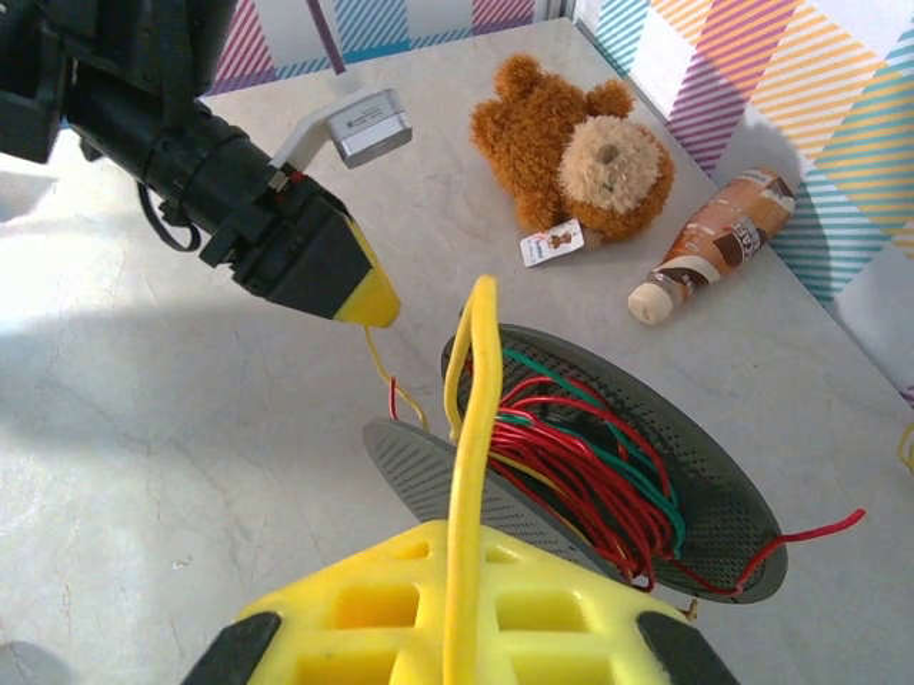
Determine whether the bottle is narrower than 3 in. (Y/N)
Y
Looking at this picture, how long is the bottle? A rough figure will do. Reply in plain English.
A ruler laid along the bottle would read about 7 in.
distance camera the teddy bear
A rough figure will do. Reply in plain English.
The distance from the camera to the teddy bear is 19 in.
